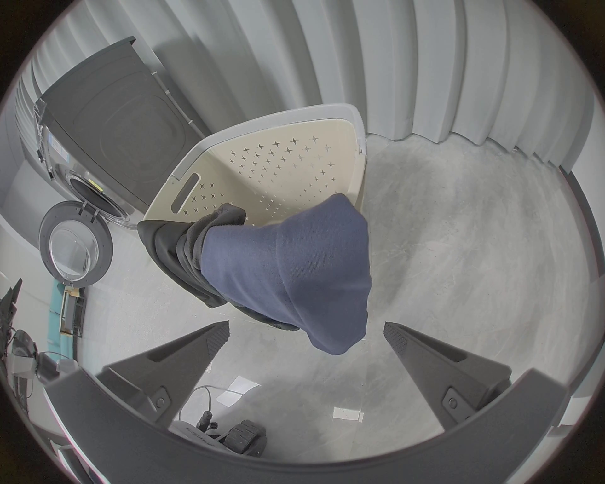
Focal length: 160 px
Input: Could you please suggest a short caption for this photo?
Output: Gripper near laundry and a basket
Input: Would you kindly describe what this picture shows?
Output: A wide-angle view past two dark gripper fingers shows blue and dark fabric at a pale laundry basket, with an open-doored front-loading machine to the left and a light curtain behind.
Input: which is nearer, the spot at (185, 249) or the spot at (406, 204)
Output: The spot at (185, 249)
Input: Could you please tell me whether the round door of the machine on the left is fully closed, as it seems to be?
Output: Actually, the round door is open.
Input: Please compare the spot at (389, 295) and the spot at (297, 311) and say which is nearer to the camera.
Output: The spot at (297, 311)
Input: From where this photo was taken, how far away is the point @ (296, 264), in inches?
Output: 4.0 inches
